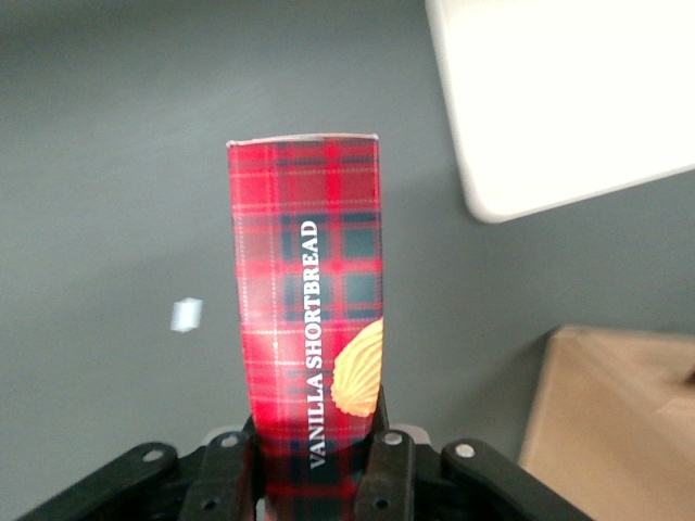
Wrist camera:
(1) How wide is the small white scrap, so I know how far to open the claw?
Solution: Roughly 3.3 cm.
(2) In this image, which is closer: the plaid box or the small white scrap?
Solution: Closer: the plaid box
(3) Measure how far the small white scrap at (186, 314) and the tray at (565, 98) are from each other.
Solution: Roughly 48.4 cm in a straight line.
